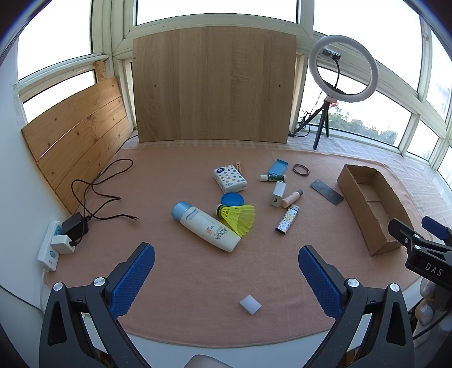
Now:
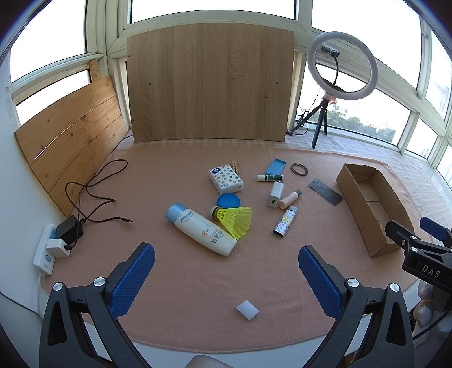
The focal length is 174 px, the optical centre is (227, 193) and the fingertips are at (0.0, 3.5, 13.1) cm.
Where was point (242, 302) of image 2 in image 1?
[245, 297]
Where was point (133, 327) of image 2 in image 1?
[137, 323]
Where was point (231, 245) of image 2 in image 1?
[235, 241]
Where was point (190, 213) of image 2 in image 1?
[195, 211]
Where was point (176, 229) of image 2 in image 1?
[182, 226]
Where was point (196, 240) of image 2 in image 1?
[201, 236]
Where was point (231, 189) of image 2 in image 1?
[234, 188]
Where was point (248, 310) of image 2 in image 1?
[251, 305]
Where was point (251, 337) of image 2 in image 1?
[254, 332]
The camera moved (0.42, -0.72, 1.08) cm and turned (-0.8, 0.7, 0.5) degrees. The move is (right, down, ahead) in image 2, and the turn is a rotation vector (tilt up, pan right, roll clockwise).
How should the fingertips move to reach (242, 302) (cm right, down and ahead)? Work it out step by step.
In image 1: (245, 297)
Lens distortion: too large to triangulate
Estimated depth: about 23.9 cm
Right of the camera: about 2.4 cm
Down from the camera: about 17.5 cm
Offset = (right, down, depth) - fingertips = (2.4, 17.5, 23.9) - (0.0, 3.5, 13.1) = (2.4, 14.0, 10.8) cm
Is that point where the fingertips would close? no
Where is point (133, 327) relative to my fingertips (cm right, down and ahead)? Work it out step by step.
In image 1: (137, 323)
Lens distortion: too large to triangulate
Estimated depth: about 19.0 cm
Right of the camera: about -15.4 cm
Down from the camera: about 22.1 cm
Offset = (right, down, depth) - fingertips = (-15.4, 22.1, 19.0) - (0.0, 3.5, 13.1) = (-15.4, 18.6, 5.9) cm
Is that point where the fingertips would close? no
